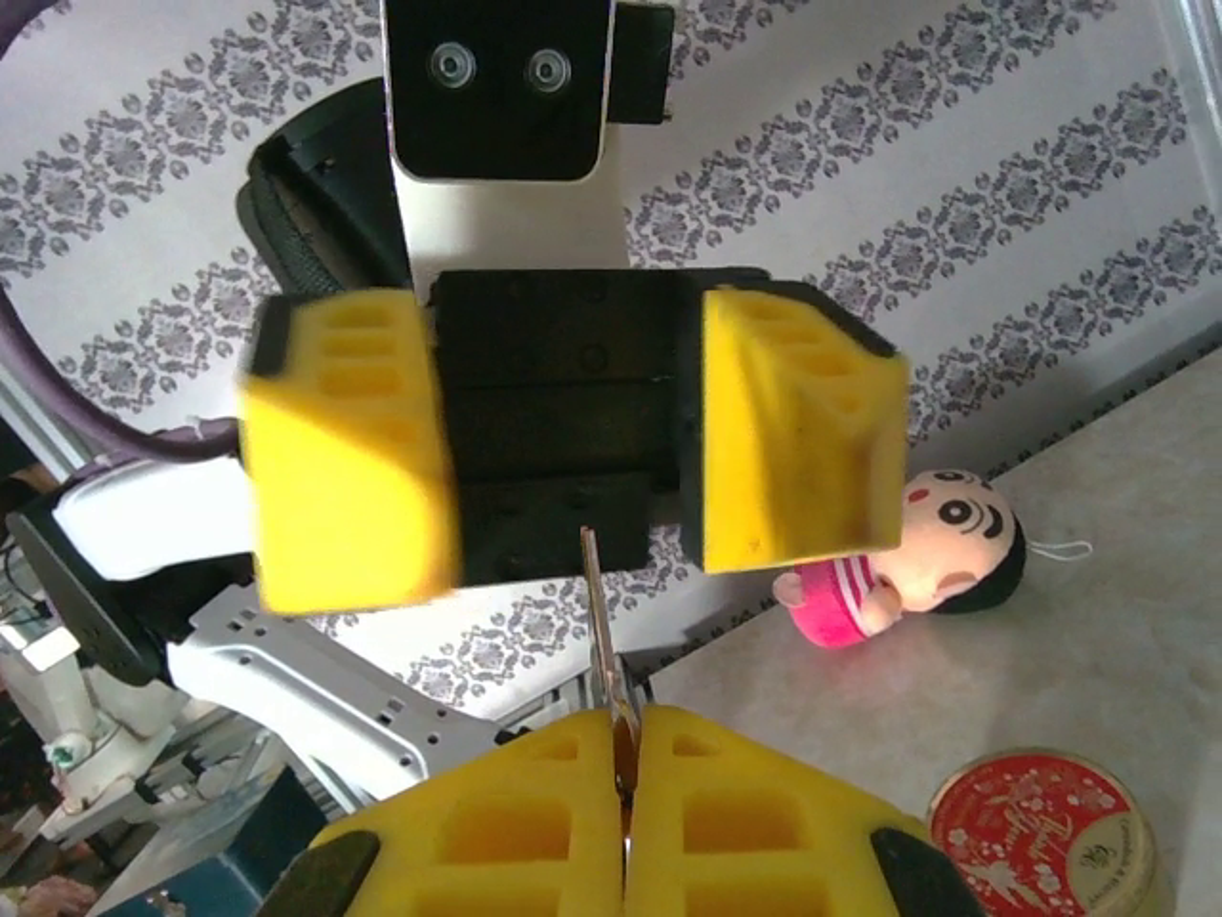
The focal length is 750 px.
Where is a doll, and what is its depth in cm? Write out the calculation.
Location: (957, 562)
Edge pixels: (816, 643), (1007, 504)
Span in the image = √((1007 − 816)² + (643 − 504)²) = 236 px
True span ≈ 17.1 cm
Depth = focal length × true span ÷ span in the image = 750 × 17.1 ÷ 236 = 54.3 cm
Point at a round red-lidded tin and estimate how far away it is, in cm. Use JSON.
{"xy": [1045, 835], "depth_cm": 34.5}
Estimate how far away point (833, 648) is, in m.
0.600
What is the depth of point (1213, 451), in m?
0.561
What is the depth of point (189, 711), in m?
1.100
